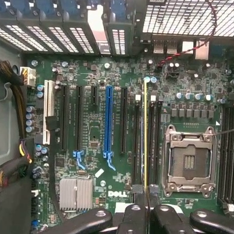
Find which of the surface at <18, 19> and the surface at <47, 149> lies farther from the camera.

The surface at <47, 149>

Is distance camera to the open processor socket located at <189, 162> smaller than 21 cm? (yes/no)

No

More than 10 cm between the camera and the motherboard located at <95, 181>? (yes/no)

Yes

